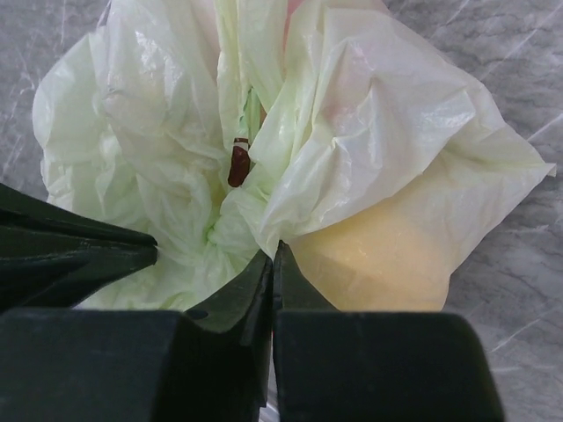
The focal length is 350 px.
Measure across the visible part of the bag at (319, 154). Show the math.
Physical span: about 25.3 cm
Opposite edges: (44, 154), (538, 154)
Span in the image = 538 - 44 = 494 px
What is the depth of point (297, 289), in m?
0.09
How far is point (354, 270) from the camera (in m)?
0.15
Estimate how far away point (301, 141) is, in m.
0.14
